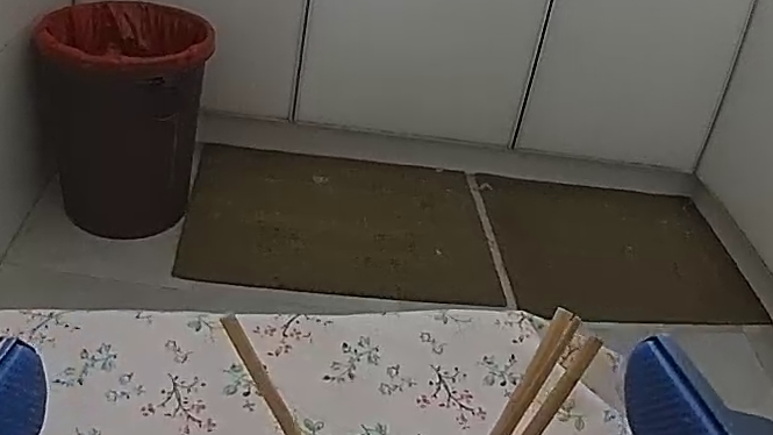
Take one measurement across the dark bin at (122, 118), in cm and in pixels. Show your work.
Physical span ≈ 37.3 cm
Edges: (89, 234), (129, 0)
Span in the image = √((129 − 89)² + (234 − 0)²) = 237 px
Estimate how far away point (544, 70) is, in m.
1.226
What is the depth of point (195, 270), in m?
1.015
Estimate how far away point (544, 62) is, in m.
1.217
